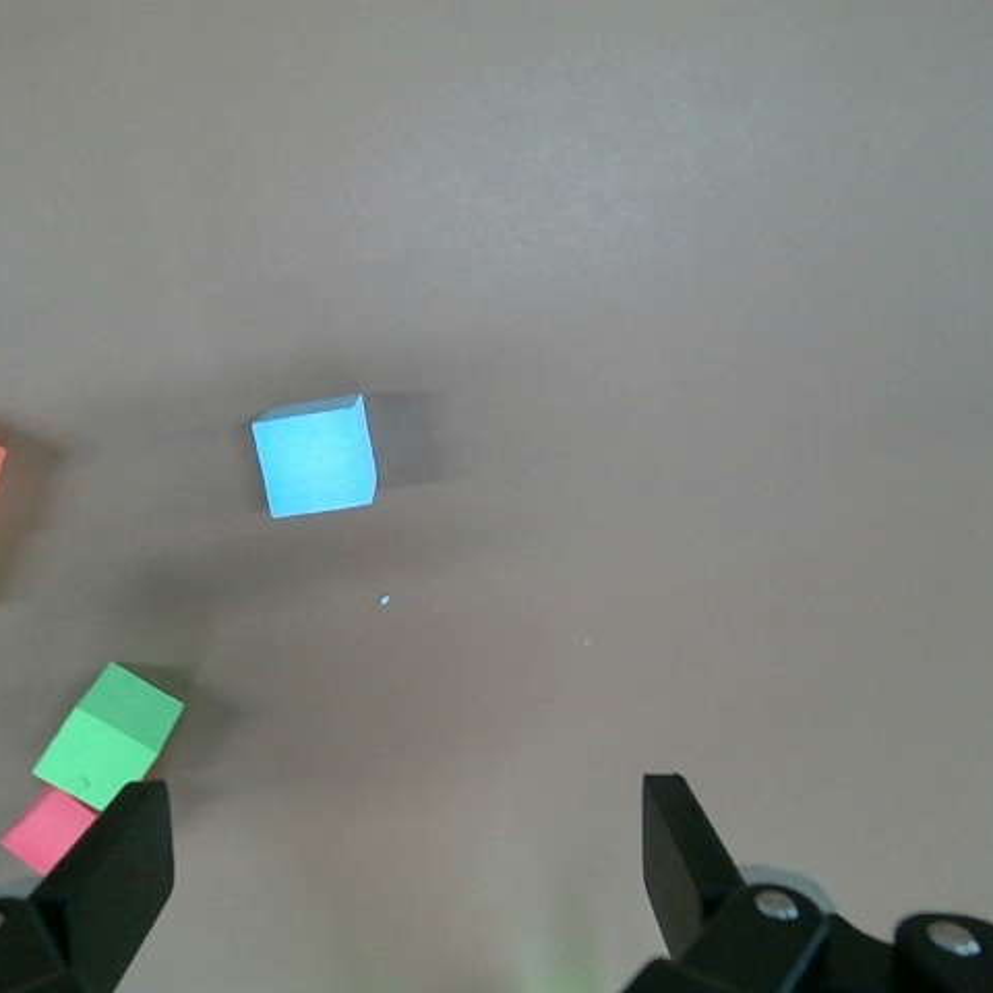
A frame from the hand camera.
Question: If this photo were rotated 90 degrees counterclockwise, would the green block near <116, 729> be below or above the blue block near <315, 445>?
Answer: Below.

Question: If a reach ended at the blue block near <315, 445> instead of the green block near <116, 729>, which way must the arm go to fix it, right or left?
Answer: Left.

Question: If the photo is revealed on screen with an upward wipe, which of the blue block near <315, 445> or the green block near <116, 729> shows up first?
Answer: The green block.

